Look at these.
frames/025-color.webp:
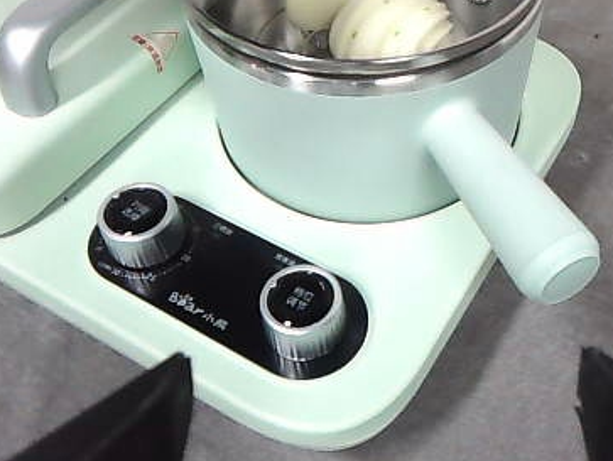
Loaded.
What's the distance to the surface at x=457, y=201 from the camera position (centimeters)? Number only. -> 34.5
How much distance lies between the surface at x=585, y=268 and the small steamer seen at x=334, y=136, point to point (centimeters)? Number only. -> 10.7
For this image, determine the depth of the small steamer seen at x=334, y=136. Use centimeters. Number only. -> 29.7
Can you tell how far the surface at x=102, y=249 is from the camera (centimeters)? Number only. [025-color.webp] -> 34.3
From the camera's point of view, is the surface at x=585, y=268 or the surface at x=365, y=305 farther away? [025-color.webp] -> surface at x=365, y=305
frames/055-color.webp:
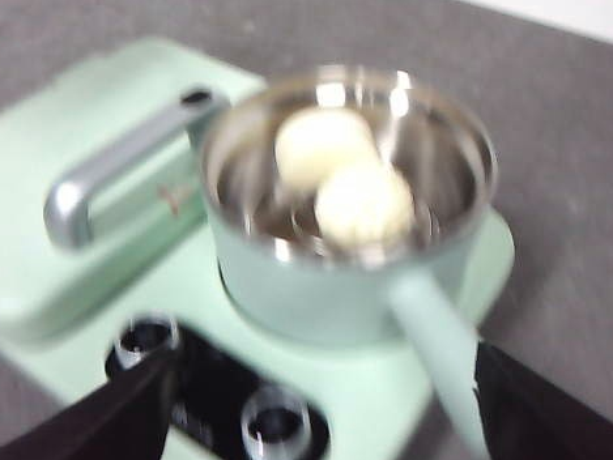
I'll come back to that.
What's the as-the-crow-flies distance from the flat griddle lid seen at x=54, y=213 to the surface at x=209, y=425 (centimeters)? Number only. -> 13.7
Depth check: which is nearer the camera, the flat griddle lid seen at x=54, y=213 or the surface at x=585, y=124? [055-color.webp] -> flat griddle lid seen at x=54, y=213
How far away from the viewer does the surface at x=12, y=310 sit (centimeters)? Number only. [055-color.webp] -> 31.0
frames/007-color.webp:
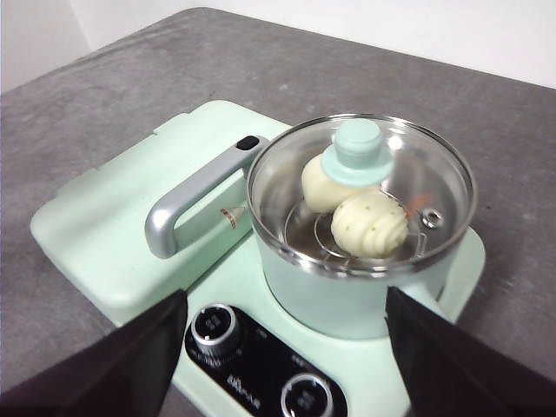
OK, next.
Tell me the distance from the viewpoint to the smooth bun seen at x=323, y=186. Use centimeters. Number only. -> 31.3
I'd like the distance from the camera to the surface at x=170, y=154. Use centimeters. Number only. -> 40.8
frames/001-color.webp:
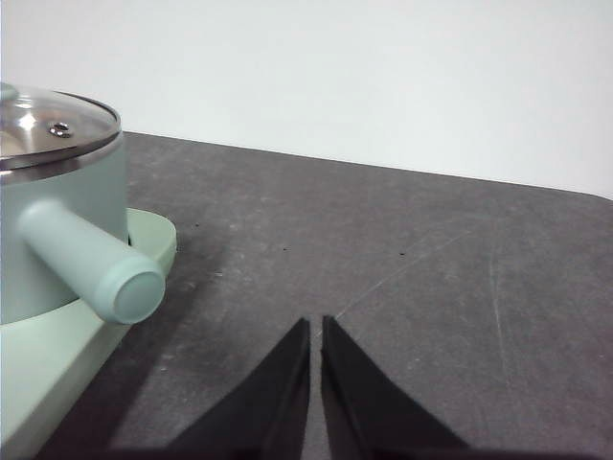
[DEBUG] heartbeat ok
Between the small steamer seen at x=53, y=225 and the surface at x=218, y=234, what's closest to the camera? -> small steamer seen at x=53, y=225
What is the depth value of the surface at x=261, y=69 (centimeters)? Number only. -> 67.3
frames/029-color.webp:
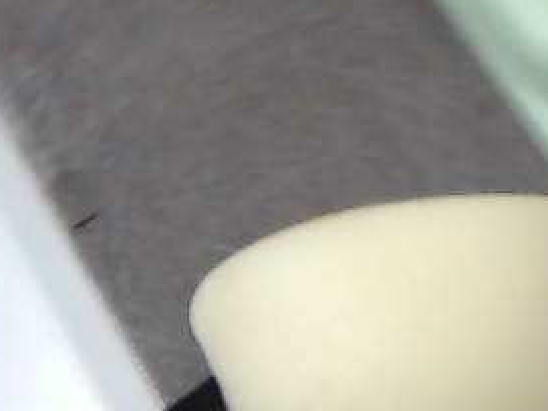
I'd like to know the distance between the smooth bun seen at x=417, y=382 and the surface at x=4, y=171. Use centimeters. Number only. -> 27.0
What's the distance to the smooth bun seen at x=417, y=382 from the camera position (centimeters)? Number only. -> 9.4
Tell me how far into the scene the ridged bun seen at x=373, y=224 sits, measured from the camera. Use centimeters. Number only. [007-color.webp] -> 27.8
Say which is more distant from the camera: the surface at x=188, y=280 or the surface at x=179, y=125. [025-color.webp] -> surface at x=179, y=125
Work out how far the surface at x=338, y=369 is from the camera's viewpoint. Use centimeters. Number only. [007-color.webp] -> 27.4
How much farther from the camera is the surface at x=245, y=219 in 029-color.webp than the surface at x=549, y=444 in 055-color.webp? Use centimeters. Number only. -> 22.3
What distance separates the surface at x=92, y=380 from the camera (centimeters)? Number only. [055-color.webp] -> 31.6
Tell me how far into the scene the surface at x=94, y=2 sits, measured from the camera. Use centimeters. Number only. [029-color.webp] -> 34.2
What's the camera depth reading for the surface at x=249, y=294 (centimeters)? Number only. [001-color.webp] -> 37.1
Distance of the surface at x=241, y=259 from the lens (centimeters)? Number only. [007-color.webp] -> 34.6
